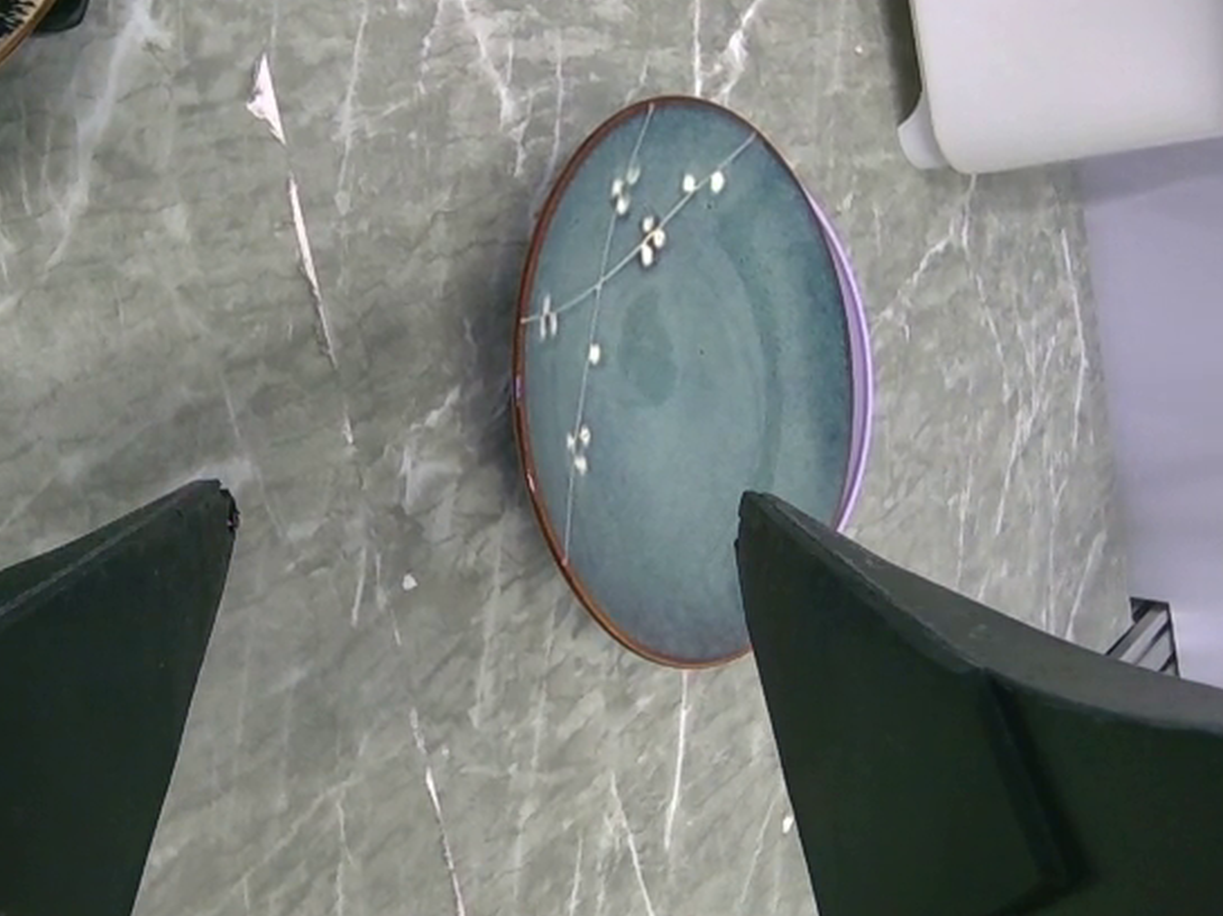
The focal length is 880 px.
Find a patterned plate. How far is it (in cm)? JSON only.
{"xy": [687, 380], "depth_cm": 35.0}
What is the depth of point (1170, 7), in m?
0.366
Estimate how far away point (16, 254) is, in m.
0.230
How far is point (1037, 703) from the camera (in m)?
0.064
